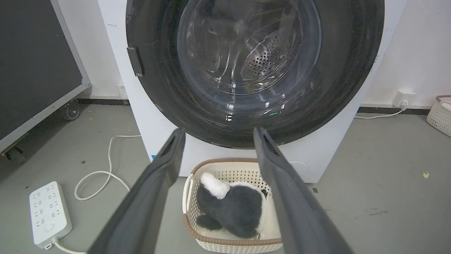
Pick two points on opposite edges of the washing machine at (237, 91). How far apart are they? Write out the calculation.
Actual size ≈ 59.4 cm
Opposite edges: (126, 91), (366, 91)
Apparent size = 366 − 126 = 240 px
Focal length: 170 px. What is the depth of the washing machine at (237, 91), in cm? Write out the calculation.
Depth = focal length × actual size ÷ apparent size = 170 × 59.4 ÷ 240 = 42.1 cm
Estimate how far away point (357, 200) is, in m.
0.598
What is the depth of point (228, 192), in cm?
49.8
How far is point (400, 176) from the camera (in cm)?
66.9
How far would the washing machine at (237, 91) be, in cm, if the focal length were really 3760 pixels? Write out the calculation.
Depth = focal length × actual size ÷ apparent size = 3760 × 59.4 ÷ 240 = 930.6 cm
